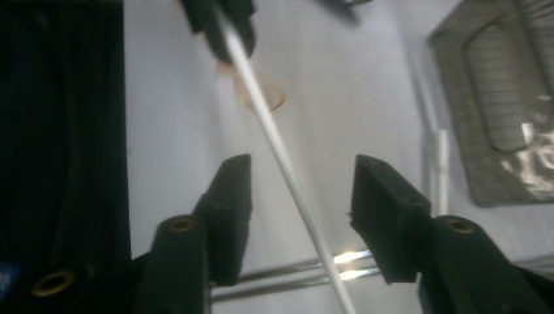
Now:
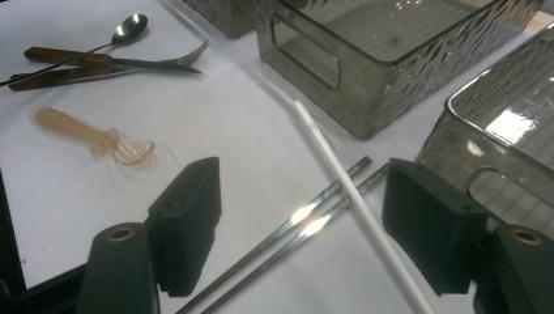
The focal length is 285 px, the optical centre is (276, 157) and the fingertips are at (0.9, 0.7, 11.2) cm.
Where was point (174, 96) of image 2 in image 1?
[319, 37]
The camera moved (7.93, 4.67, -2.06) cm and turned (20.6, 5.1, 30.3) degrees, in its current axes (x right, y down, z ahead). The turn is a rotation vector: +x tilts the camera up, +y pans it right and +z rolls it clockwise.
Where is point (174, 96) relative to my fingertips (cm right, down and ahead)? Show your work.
Same point in image 1: (319, 37)
Lens distortion: small
Corrected for the turn = (319, 37) rotated by (-20.6, -5.1, -30.3) degrees = (256, 143)
Shift in x = 256 - 174 = 82 px
Pixels from centre = 256 - 276 = -20 px
Depth = (focal length * move right - pixels from centre * move ahead) / shift = (285 * 7.93 - (-20) * (-2.06)) / 82 = (2260.05 - 41.2) / 82 = 2218.85 / 82 = 27.1 cm
Right of the camera = (x - centre x) * depth / focal length = (174 - 276) * 27.1 / 285 = -9.7 cm
Down from the camera = (y - centre y) * depth / focal length = (96 - 157) * 27.1 / 285 = -5.8 cm
From the fingertips = (right, down, depth) - fingertips = (-9.7, -5.8, 27.1) - (0.9, 0.7, 11.2) = (-10.6, -6.5, 15.9) cm
Between the fingers? no
